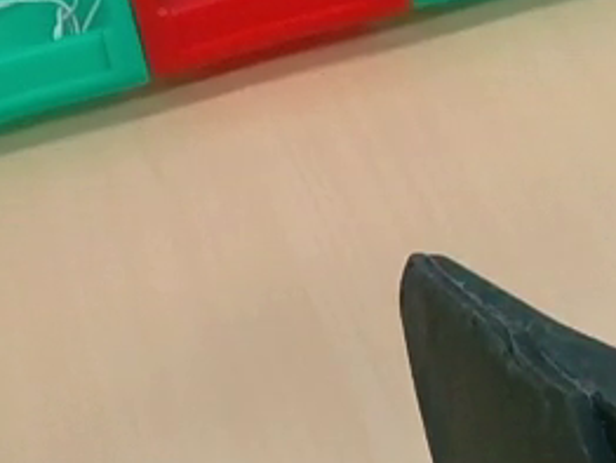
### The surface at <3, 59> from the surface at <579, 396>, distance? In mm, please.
350 mm

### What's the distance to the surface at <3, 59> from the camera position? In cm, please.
39.0 cm

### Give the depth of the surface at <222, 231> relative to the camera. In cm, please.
39.1 cm

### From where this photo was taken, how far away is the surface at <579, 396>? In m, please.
0.092 m

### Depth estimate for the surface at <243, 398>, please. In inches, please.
14.0 in

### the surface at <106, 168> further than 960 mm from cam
No

